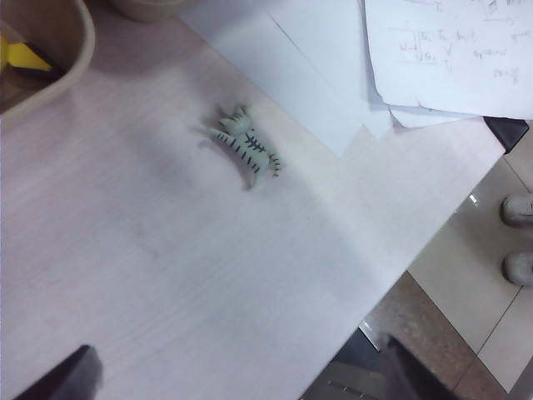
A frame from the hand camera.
After going 8.6 inches forward, am I still short of the yellow doll located at 21,57?
Nope.
How do I reposition the tool tip sideways and up or down so it's aimed at the yellow doll located at 21,57, in inches? Positive means right and down.
(-5.5, -1.8)
how far do the fingers have to go forward to get to the tiny whitish-grey striped doll located at 246,146
(in inches)
7.2
